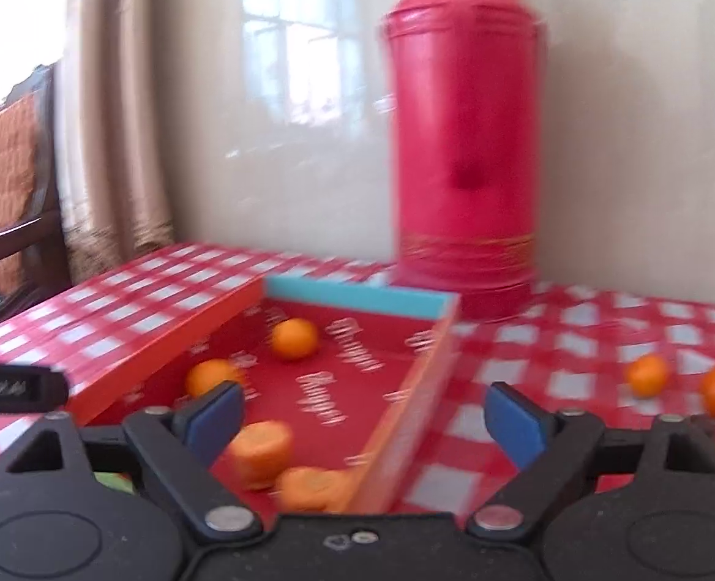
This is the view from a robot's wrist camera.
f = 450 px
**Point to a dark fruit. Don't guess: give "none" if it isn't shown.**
none

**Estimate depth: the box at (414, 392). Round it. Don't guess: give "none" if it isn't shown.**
9 inches.

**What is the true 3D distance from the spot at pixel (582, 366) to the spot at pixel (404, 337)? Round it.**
6 inches.

